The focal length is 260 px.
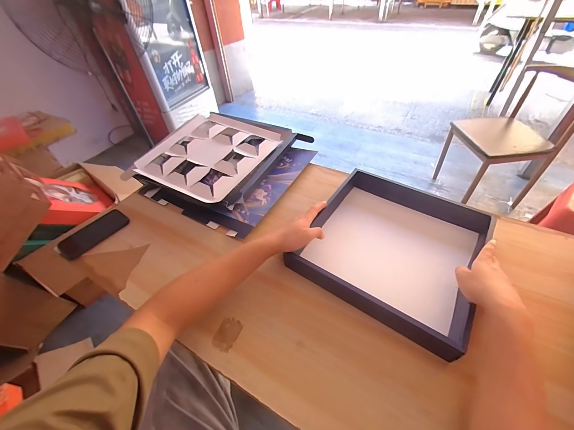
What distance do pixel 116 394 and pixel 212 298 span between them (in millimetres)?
199

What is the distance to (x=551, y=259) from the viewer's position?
55.1 centimetres

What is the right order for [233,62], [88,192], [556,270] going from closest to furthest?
1. [556,270]
2. [88,192]
3. [233,62]

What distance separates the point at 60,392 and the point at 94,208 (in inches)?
47.49

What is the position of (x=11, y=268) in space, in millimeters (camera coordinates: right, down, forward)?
(-1054, 206, 988)

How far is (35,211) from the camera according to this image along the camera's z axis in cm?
94.0

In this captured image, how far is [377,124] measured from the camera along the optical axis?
2.54m

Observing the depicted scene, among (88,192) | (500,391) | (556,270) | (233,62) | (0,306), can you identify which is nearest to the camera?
(500,391)

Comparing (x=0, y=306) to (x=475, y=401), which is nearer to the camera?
(x=475, y=401)

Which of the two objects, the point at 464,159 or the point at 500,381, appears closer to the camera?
the point at 500,381

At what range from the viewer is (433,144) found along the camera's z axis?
2361 millimetres

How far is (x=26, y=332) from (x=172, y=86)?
1665 mm

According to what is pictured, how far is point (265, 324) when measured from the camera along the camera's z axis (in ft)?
1.61

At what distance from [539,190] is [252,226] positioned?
7.093ft

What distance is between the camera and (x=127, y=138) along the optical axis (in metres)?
2.30

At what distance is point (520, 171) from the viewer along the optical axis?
77.53 inches

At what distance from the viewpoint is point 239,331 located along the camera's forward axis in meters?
0.49

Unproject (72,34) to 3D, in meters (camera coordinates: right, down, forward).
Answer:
(-0.900, -0.761, 1.085)

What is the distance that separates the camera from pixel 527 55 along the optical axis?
1776mm

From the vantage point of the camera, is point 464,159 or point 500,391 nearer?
point 500,391

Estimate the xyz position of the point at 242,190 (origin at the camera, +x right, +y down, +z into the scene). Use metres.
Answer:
(-0.117, -0.065, 0.680)

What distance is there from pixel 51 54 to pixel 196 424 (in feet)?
4.42

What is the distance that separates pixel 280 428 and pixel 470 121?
2.09 metres
